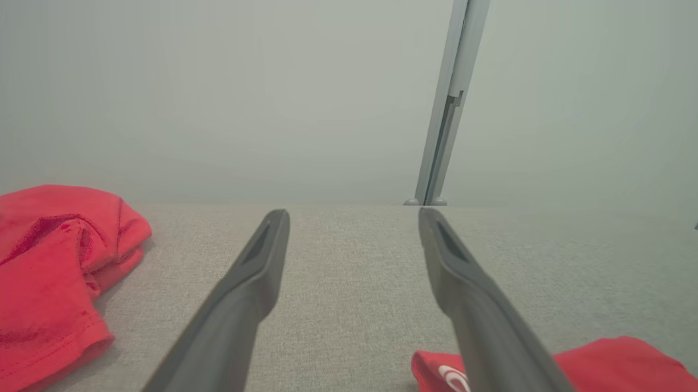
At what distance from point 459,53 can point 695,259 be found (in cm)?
51.8

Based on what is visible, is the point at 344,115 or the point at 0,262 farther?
the point at 344,115

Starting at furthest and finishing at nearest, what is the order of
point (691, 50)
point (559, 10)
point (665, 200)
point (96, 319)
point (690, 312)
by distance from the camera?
1. point (665, 200)
2. point (691, 50)
3. point (559, 10)
4. point (690, 312)
5. point (96, 319)

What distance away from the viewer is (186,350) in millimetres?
58

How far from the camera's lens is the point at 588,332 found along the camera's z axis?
26.3cm

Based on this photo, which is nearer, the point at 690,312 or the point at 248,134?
the point at 690,312

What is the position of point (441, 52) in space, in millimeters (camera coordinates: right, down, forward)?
(187, -290, 647)

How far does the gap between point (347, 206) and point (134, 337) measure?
0.287 m

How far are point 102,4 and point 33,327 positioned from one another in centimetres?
55.5

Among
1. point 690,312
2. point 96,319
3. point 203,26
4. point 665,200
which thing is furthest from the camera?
point 665,200

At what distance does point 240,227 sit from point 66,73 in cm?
47.5

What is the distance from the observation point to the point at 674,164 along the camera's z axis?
0.847 metres

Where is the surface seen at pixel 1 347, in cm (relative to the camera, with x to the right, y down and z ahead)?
(-20.1, 8.8, 18.2)

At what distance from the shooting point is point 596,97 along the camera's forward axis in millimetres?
732

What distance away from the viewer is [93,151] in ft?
2.037

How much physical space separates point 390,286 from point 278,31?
0.503m

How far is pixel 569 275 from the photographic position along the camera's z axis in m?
0.333

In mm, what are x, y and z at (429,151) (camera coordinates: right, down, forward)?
(187, -102, 745)

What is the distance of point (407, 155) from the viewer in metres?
0.736

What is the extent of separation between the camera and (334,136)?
0.688 m

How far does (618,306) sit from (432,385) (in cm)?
23.9

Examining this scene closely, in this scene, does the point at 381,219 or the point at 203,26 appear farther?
the point at 203,26

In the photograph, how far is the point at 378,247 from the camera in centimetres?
35.5
